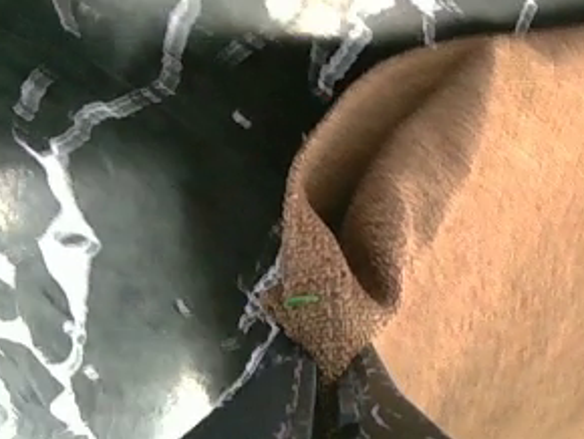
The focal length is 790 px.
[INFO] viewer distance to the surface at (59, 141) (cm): 15.7
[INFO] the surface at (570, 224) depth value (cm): 21.6
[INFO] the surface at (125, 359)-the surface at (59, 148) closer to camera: surface at (59, 148)
